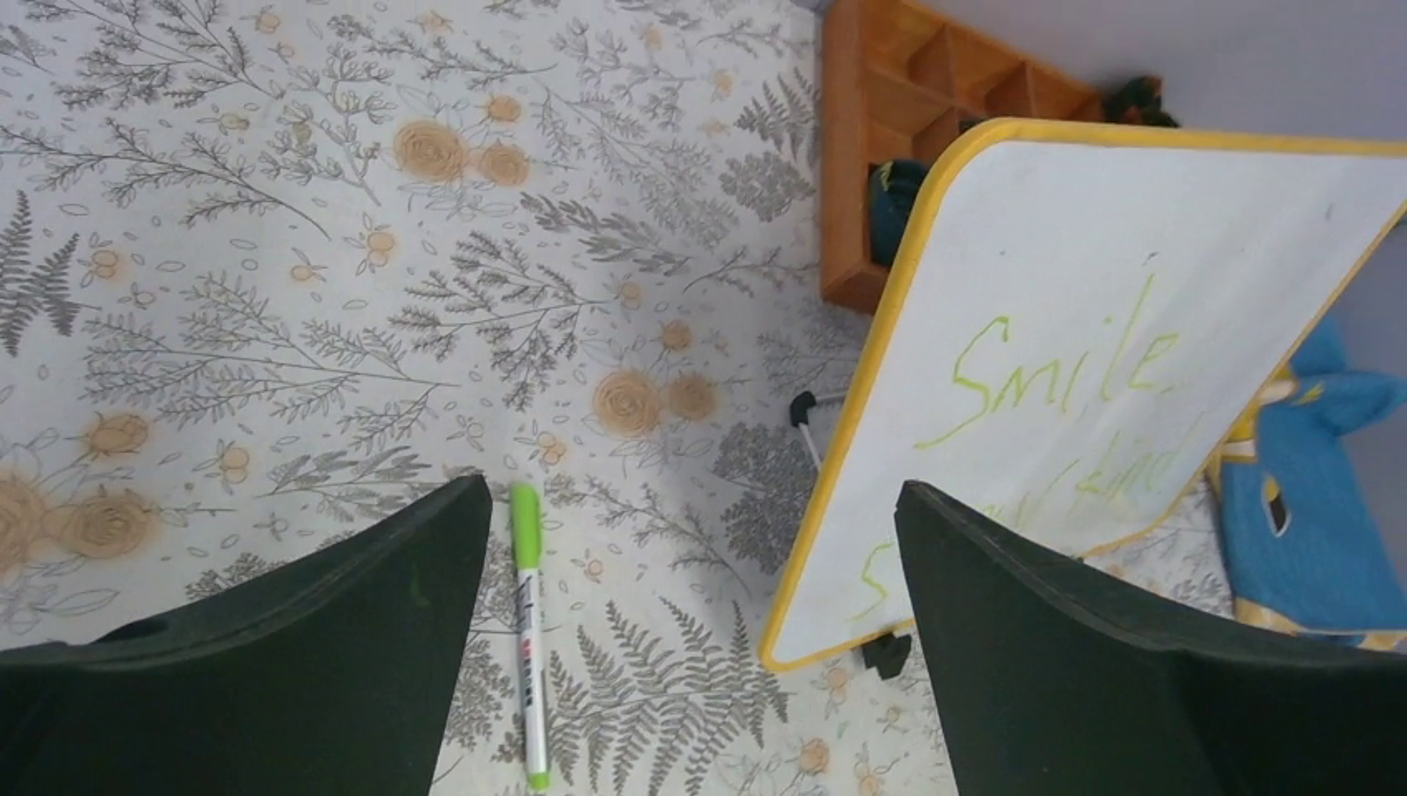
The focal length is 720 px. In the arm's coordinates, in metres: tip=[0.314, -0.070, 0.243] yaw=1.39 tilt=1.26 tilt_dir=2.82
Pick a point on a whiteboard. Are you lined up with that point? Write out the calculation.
Whiteboard: pixel (1125, 264)
Going straight down, the gripper lands at: (513, 595)
Gap right in the picture ~ 0.198 m
Gap up in the picture ~ 0.118 m
Picture right, in the arm's axes = (cos(yaw), sin(yaw)) = (cos(1.39), sin(1.39)) = (0.180, 0.984)
Picture up, in the arm's axes = (-sin(yaw), cos(yaw)) = (-0.984, 0.180)
Move = gap right * picture right + gap up * picture up = 0.198 * (0.180, 0.984) + 0.118 * (-0.984, 0.180) = (-0.080, 0.216) m
New position = tip + move = (0.314, -0.070) + (-0.080, 0.216) = (0.234, 0.146) m
Distance to move = sqrt((-0.080)**2 + 0.216**2) = 0.230 m
Lined up (within 0.02 m)? 0.230 >= 0.02, so no
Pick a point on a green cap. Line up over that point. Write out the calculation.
Green cap: pixel (520, 496)
Going straight down, the gripper lands at: (513, 595)
Gap right in the picture ~ -0.003 m
Gap up in the picture ~ 0.047 m
Picture right, in the arm's axes = (cos(yaw), sin(yaw)) = (cos(1.39), sin(1.39)) = (0.180, 0.984)
Picture up, in the arm's axes = (-sin(yaw), cos(yaw)) = (-0.984, 0.180)
Move = gap right * picture right + gap up * picture up = -0.003 * (0.180, 0.984) + 0.047 * (-0.984, 0.180) = (-0.047, 0.006) m
New position = tip + move = (0.314, -0.070) + (-0.047, 0.006) = (0.267, -0.064) m
Distance to move = sqrt((-0.047)**2 + 0.006**2) = 0.047 m
Lined up to begin with (within 0.02 m)? 0.047 >= 0.02, so no
